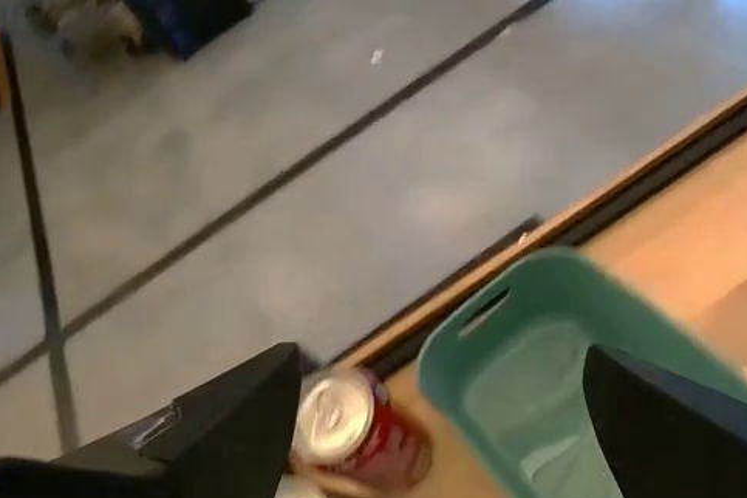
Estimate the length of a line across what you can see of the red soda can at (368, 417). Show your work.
True span ~ 6.1 cm
Opposite edges: (348, 475), (381, 382)
Apparent span = sqrt((381 - 348)**2 + (475 - 382)**2) = 99 px
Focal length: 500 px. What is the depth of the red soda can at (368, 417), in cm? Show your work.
Depth = focal length * true span / apparent span = 500 * 6.1 / 99 = 30.8 cm
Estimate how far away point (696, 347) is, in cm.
29.2
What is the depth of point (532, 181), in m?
1.50
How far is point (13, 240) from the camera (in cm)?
222.5
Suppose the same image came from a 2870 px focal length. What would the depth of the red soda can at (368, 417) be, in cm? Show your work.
Depth = focal length * true span / apparent span = 2870 * 6.1 / 99 = 176.8 cm
